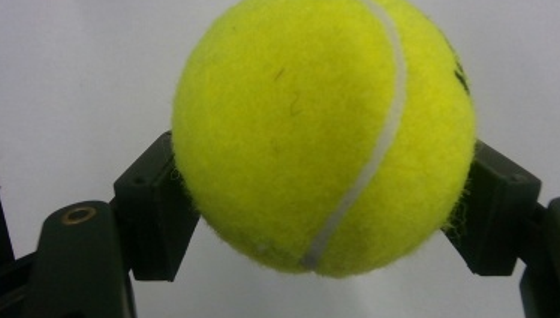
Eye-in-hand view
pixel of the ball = (324, 122)
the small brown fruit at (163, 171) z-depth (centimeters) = Small brown fruit not found.
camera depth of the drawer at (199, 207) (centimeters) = Can't see any drawer.
